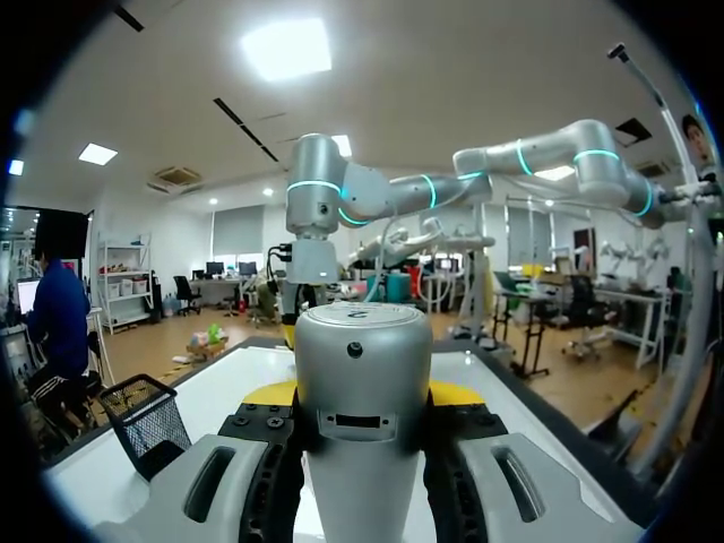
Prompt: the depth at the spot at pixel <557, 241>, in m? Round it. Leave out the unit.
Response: 3.8

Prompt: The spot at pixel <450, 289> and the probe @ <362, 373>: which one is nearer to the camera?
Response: probe @ <362, 373>

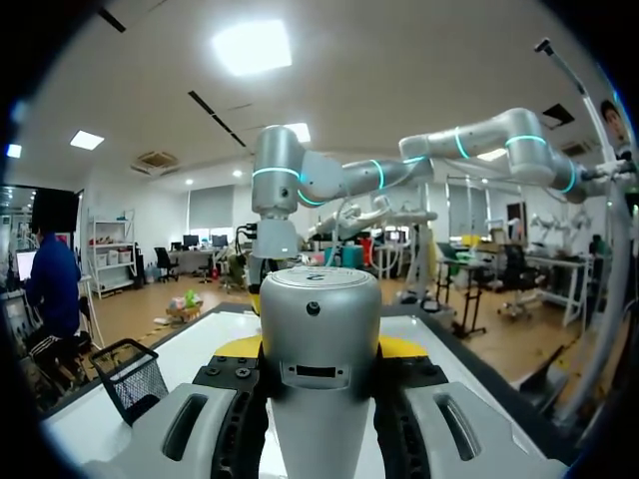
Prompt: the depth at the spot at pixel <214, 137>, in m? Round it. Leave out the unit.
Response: 2.7

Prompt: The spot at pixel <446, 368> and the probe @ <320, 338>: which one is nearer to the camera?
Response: probe @ <320, 338>

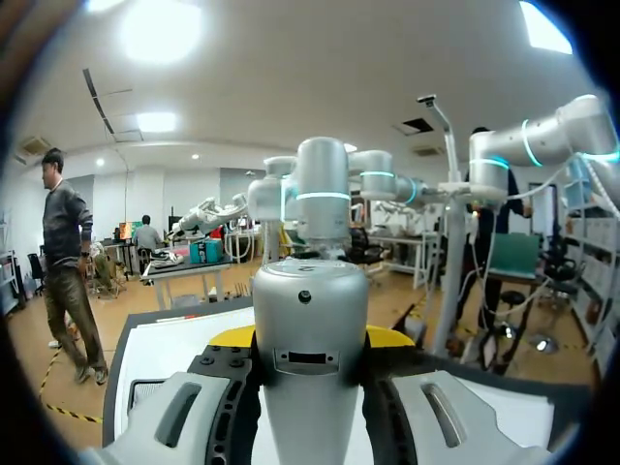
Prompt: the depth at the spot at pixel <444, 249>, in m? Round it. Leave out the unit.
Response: 3.8

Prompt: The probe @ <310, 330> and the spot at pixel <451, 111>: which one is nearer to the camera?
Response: probe @ <310, 330>

